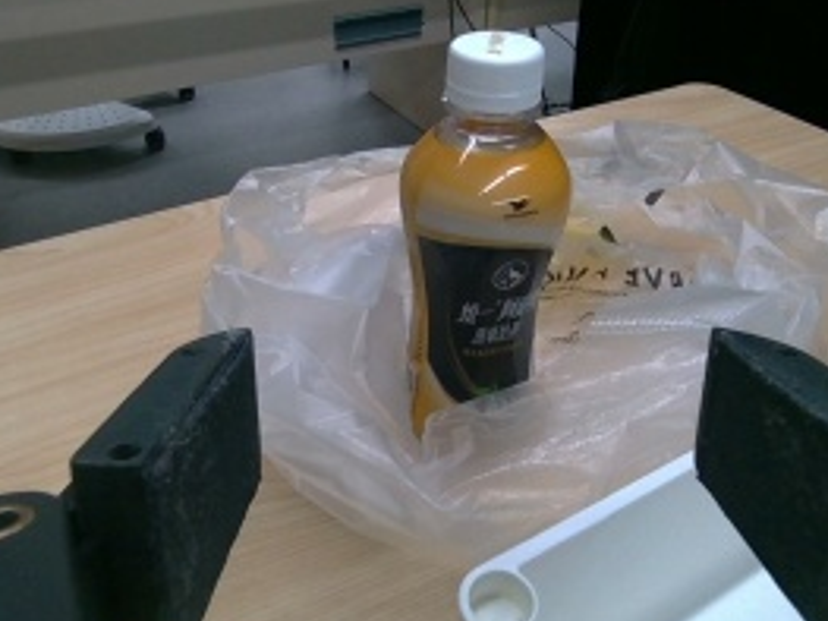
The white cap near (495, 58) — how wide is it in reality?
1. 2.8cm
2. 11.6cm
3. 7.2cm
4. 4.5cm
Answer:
1
